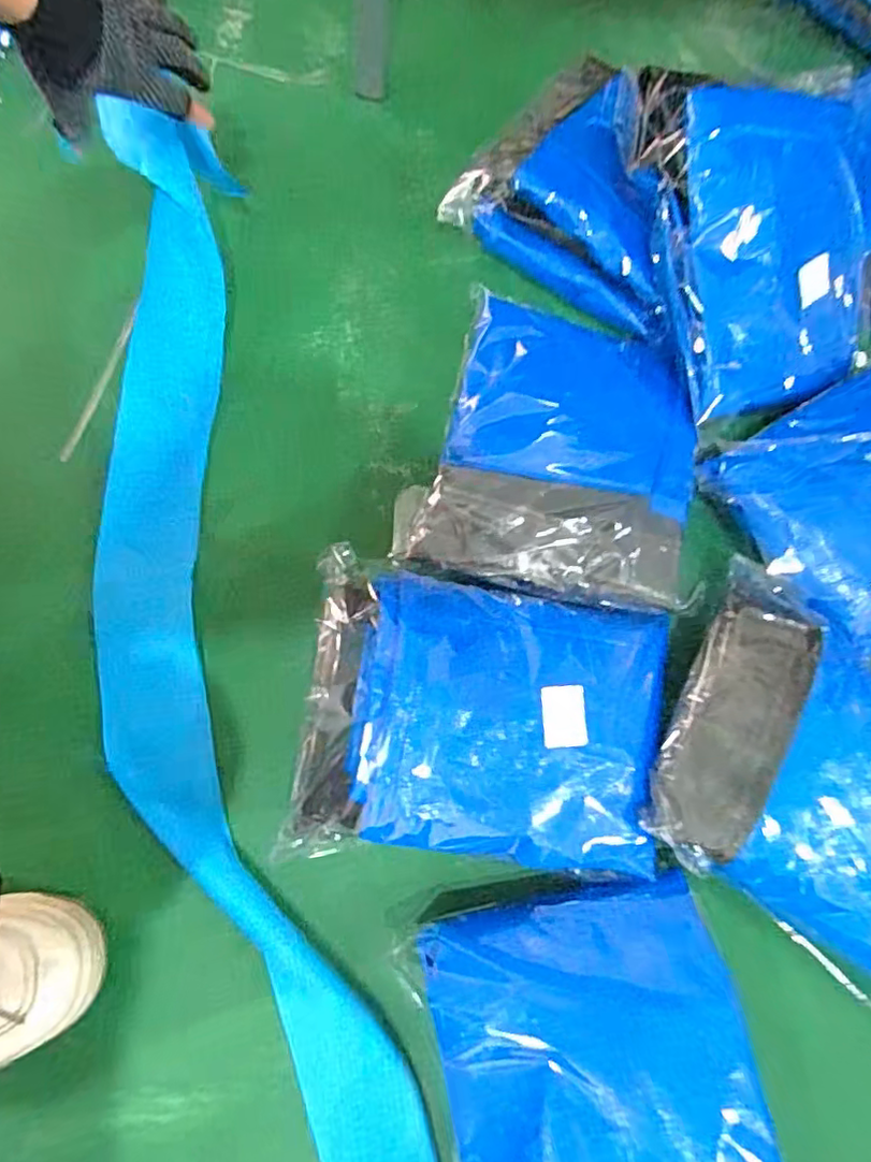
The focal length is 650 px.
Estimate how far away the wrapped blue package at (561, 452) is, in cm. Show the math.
Edges: (414, 515), (678, 603)
Physical span ~ 22.6 cm
Apparent span = sqrt((678 - 414)**2 + (603 - 515)**2) = 278 px
Depth = focal length * physical span / apparent span = 650 * 22.6 / 278 = 52.8 cm
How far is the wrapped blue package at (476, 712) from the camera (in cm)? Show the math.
Edges: (307, 697), (657, 746)
Physical span ~ 23.5 cm
Apparent span = sqrt((657 - 307)**2 + (746 - 697)**2) = 353 px
Depth = focal length * physical span / apparent span = 650 * 23.5 / 353 = 43.3 cm
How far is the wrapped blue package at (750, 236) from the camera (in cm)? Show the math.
Edges: (723, 84), (723, 429)
Physical span ~ 27.8 cm
Apparent span = 429 - 84 = 345 px
Depth = focal length * physical span / apparent span = 650 * 27.8 / 345 = 52.4 cm
